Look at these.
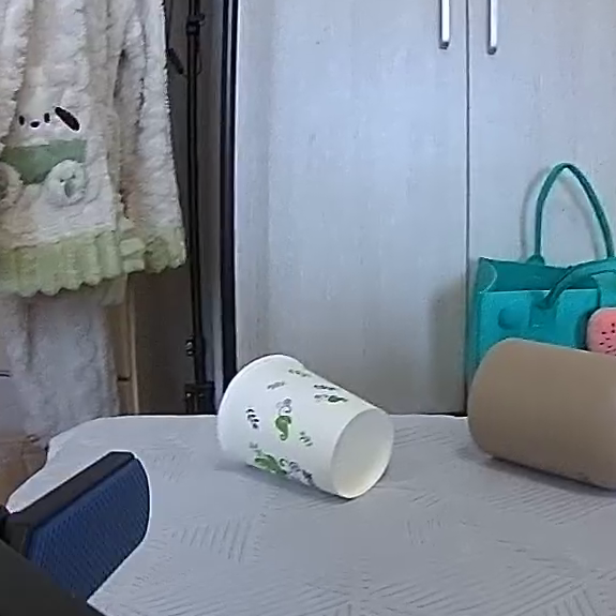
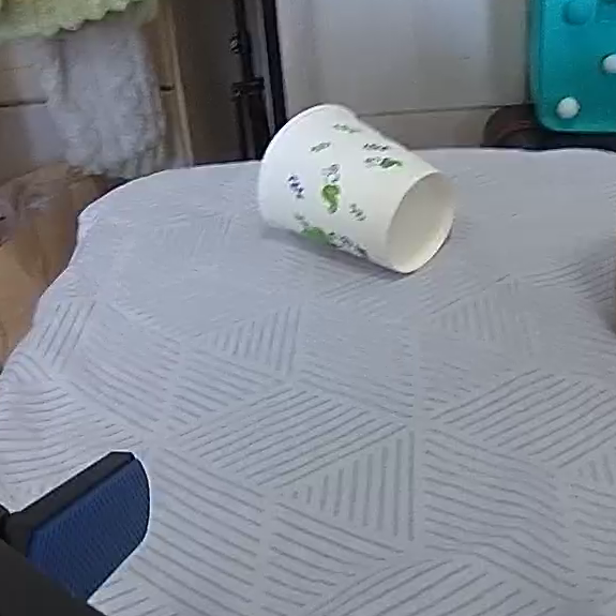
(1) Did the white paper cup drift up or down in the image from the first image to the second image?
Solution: up
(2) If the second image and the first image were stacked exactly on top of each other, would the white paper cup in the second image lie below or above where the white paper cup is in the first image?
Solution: above
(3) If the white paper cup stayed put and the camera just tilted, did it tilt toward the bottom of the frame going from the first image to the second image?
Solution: yes
